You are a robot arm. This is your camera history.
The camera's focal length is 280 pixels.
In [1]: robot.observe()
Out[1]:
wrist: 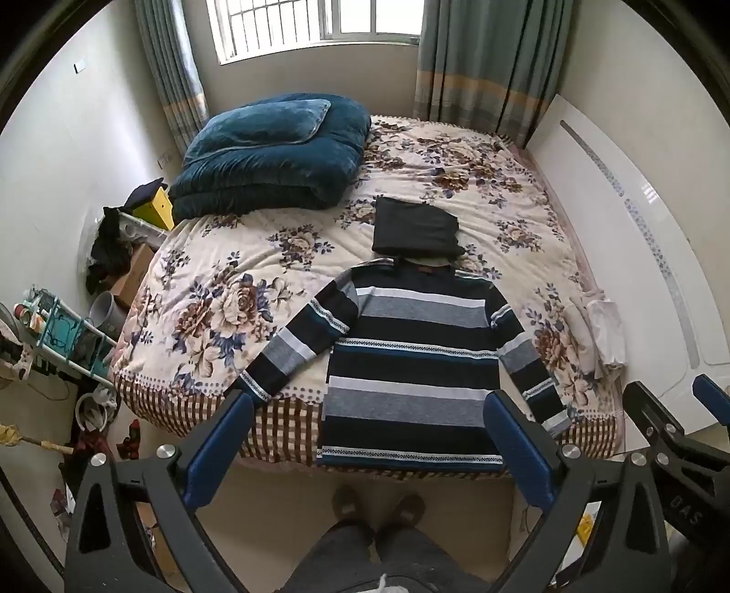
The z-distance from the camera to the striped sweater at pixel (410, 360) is 79.6 cm.
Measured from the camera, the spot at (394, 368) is 78.1 cm away.
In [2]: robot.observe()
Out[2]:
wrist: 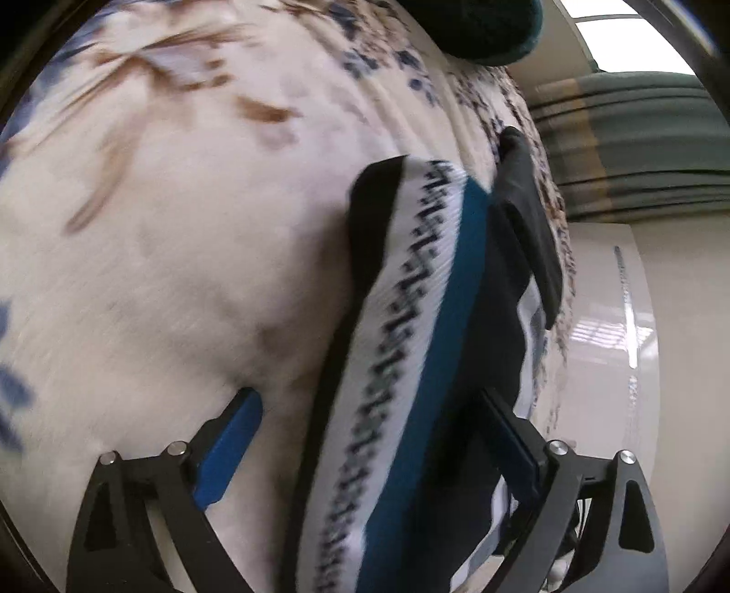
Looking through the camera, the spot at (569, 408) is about 87.2 cm away.
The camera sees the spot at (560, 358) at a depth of 59.4 cm.
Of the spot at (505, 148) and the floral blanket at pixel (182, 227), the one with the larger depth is the spot at (505, 148).
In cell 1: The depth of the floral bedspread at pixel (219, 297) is 88.6 cm.
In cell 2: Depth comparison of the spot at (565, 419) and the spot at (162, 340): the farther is the spot at (565, 419).
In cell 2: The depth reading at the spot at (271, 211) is 8.7 cm.
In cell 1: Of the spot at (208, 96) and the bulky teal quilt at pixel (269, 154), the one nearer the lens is the bulky teal quilt at pixel (269, 154).
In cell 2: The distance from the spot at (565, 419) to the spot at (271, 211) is 123.0 cm.
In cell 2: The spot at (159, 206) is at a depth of 6.0 cm.
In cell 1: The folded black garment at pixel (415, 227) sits 99.8 cm from the camera.
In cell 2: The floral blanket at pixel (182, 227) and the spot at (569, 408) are 126.5 cm apart.
